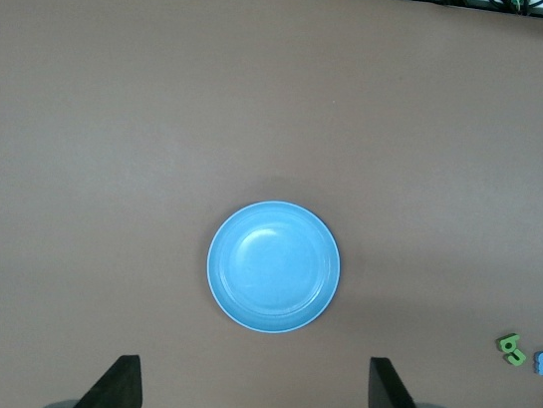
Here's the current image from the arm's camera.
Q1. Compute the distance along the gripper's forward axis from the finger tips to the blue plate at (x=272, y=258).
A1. ~43.8 cm.

